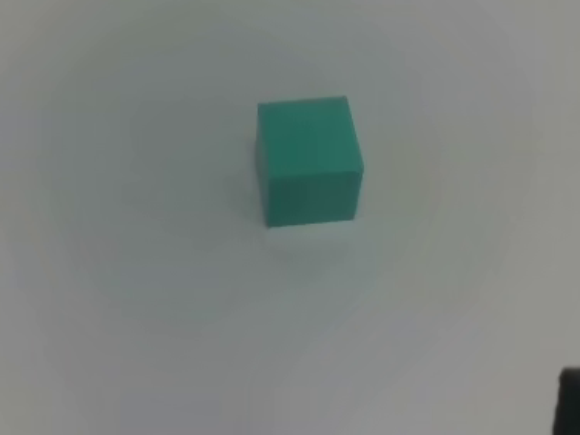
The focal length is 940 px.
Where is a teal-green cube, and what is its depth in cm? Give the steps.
Location: (309, 161)
Opposite edges: (304, 101), (315, 222)
Span in pixels = √((315 - 304)² + (222 - 101)²) = 121 px
True span ≈ 5.5 cm
Depth = focal length × true span / span in pixels = 940 × 5.5 / 121 = 42.7 cm
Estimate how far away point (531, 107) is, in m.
0.465
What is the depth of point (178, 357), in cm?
38.9
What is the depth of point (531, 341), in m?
0.392
